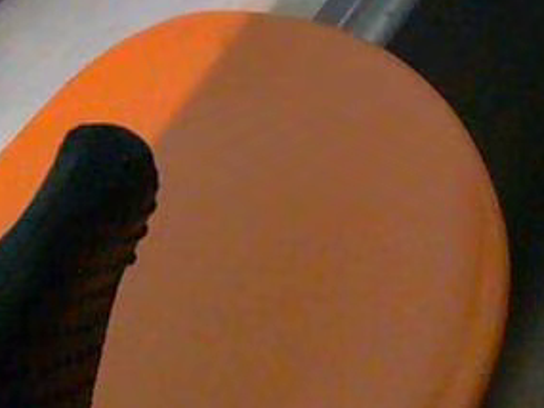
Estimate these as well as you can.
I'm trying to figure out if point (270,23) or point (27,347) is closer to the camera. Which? point (27,347)
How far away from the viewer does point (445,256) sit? 15.4 cm
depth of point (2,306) 7.2 cm
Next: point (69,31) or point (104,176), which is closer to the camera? point (104,176)
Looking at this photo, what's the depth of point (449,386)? 13.4 cm
